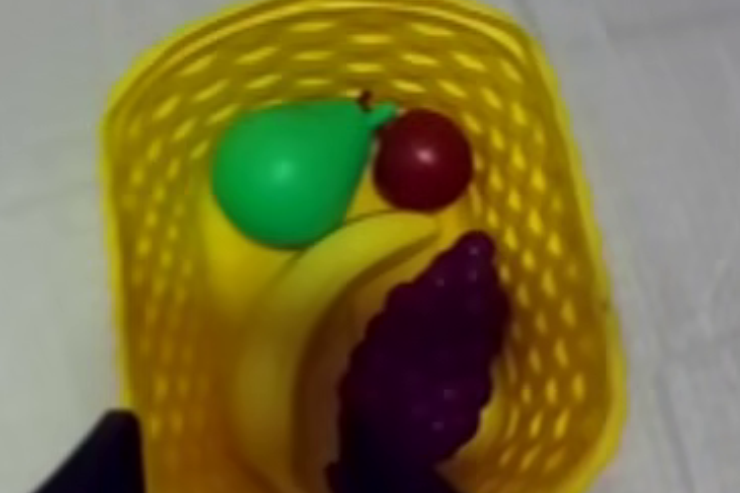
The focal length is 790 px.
Input: How wide is the small red fruit, so I know how far to open the claw? I need it in centimetres. Just the number.
Output: 4.6
Input: So how far is the yellow basket located at (157, 276) from the pear located at (284, 171)? I need it in centimetres. Just the number.
Output: 7.0
